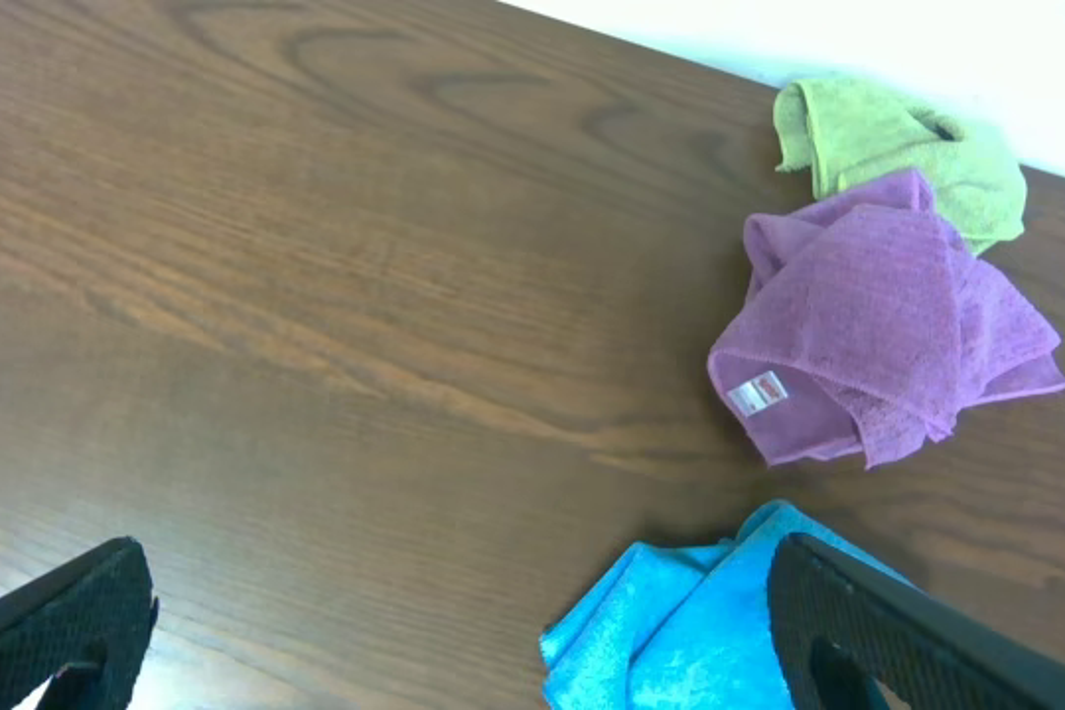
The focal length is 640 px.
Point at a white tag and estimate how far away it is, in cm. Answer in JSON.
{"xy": [760, 393], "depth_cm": 42.2}
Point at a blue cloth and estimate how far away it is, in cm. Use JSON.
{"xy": [659, 643], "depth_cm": 34.9}
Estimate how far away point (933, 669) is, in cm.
6.4
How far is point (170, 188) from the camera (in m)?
0.446
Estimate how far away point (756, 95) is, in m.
0.528
